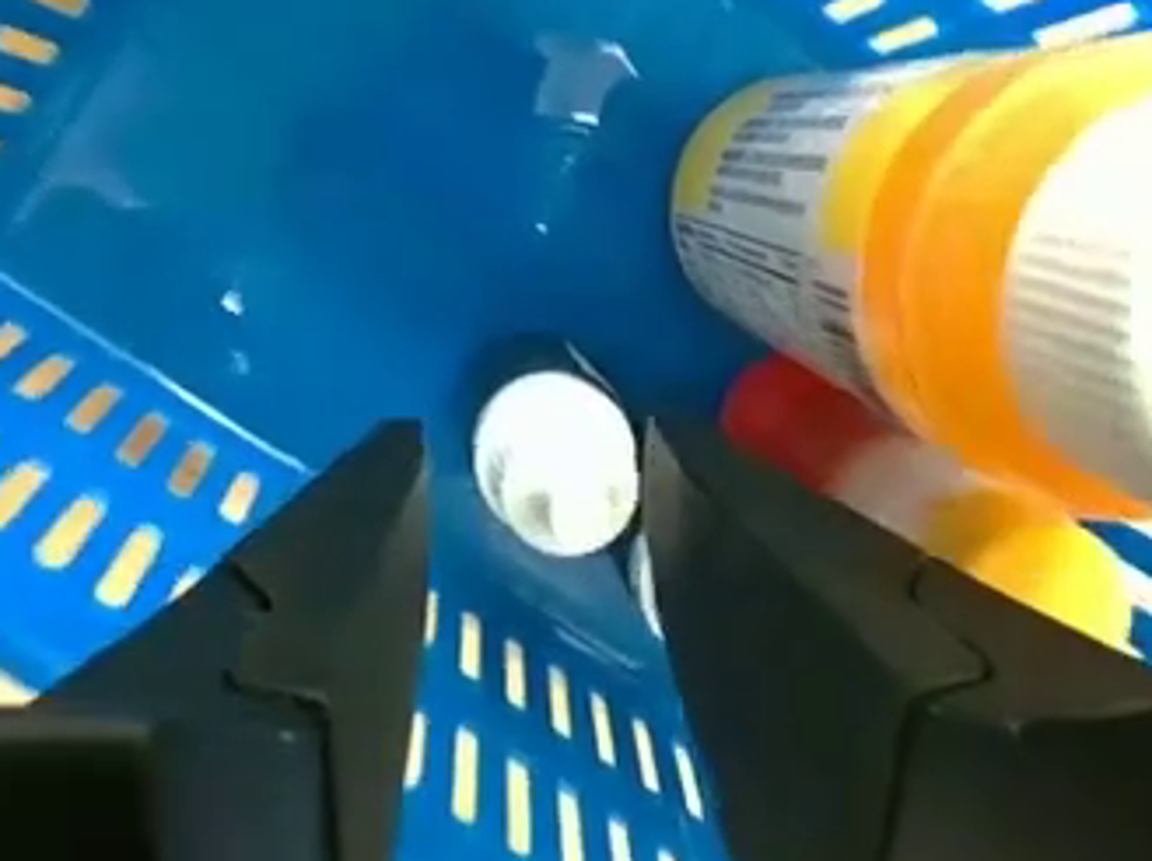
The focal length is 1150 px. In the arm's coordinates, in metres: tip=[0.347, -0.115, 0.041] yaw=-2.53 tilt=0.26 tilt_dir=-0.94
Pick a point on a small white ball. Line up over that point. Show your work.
Small white ball: pixel (554, 463)
Where the gripper would land: (553, 454)
Gap right in the picture ≈ 0.001 m
Gap up in the picture ≈ -0.001 m
Picture right, in the arm's axes = (cos(yaw), sin(yaw)) = (cos(-2.53), sin(-2.53)) = (-0.819, -0.574)
Picture up, in the arm's axes = (-sin(yaw), cos(yaw)) = (0.574, -0.819)
Move = gap right · picture right + gap up · picture up = 0.001 · (-0.819, -0.574) + (-0.001) · (0.574, -0.819) = (-0.001, 0.000) m
New position = tip + move = (0.347, -0.115) + (-0.001, 0.000) = (0.346, -0.115) m
Length of the move = √((-0.001)² + 0.000²) = 0.001 m
Lined up before the move (within 0.02 m)? 0.001 < 0.02, so yes
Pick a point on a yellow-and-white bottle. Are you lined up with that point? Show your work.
Yellow-and-white bottle: pixel (985, 309)
Where the gripper would land: (553, 454)
Gap right in the picture ≈ 0.027 m
Gap up in the picture ≈ 0.020 m
Picture right, in the arm's axes = (cos(yaw), sin(yaw)) = (cos(-2.53), sin(-2.53)) = (-0.819, -0.574)
Picture up, in the arm's axes = (-sin(yaw), cos(yaw)) = (0.574, -0.819)
Move = gap right · picture right + gap up · picture up = 0.027 · (-0.819, -0.574) + 0.020 · (0.574, -0.819) = (-0.011, -0.032) m
New position = tip + move = (0.347, -0.115) + (-0.011, -0.032) = (0.336, -0.147) m
Length of the move = √((-0.011)² + (-0.032)²) = 0.034 m
Lined up (within 0.02 m)? 0.034 ≥ 0.02, so no
